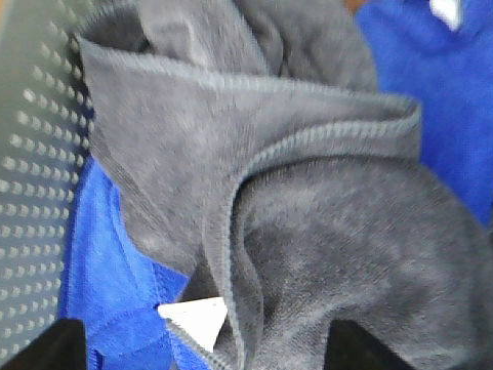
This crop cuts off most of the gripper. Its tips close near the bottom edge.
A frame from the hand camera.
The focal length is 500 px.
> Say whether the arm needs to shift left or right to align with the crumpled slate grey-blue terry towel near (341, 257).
Right.
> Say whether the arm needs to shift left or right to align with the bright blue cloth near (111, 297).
Left.
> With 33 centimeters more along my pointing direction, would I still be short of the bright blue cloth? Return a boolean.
False
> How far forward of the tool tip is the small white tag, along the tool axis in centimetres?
6.9 centimeters.
